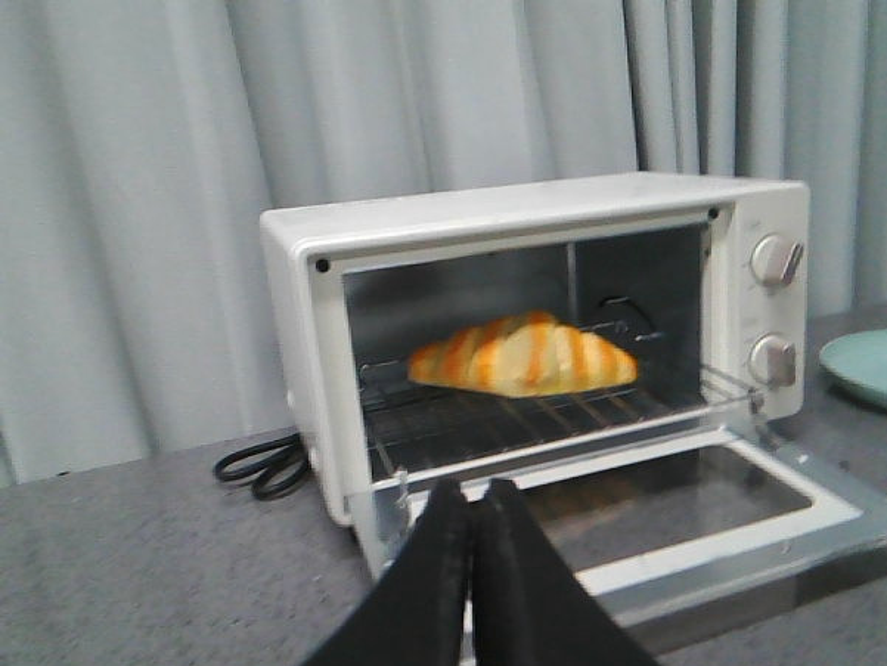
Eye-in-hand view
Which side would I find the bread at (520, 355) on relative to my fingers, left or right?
right
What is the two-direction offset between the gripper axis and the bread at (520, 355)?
right 3.5 cm / down 10.8 cm
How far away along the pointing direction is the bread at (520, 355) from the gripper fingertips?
~32.9 cm
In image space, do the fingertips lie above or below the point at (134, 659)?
above
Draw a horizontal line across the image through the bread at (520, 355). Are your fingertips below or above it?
below
